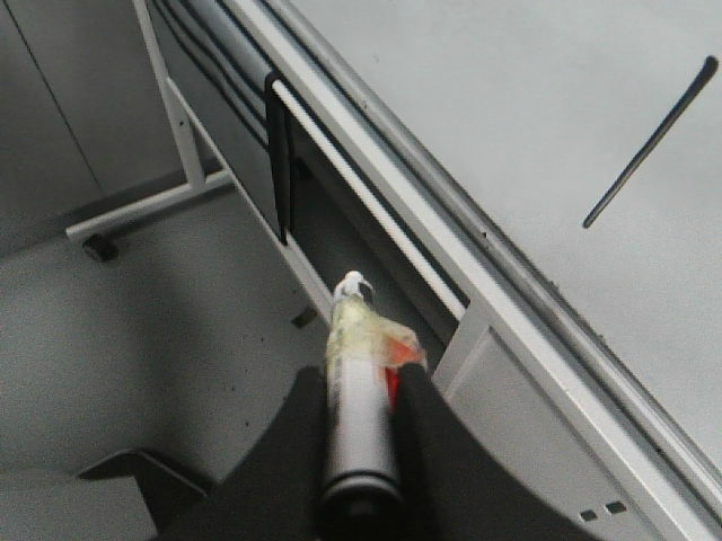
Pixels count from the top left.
**So how far is pixel 520,67 from pixel 241,167 in centimetres? Reply in plain English.**
It comes to 59.6 cm.

**Which is closer: pixel 554,68, pixel 241,167? Reply in plain English.**
Closer: pixel 554,68

**Please compute the straight-line distance between pixel 554,68 and pixel 668,366. Use centimetres. Reply in plain English.**
It's about 14.0 cm.

**Can you estimate how far pixel 55,34 is from pixel 10,408 in centimetres? Reply in plain English.**
That's roughly 71.3 cm.

**camera to pixel 520,67 distance pls
Use centimetres. Reply in plain English.**
Somewhere near 24.4 cm.

**How far away from the viewer does pixel 10,408 sit in centimetres? Reply in plain English.**
Around 109.2 cm.

**For my depth test, please say which of pixel 328,138 and pixel 55,34 is the farther object. Reply in plain English.**
Pixel 55,34 sits farther back.

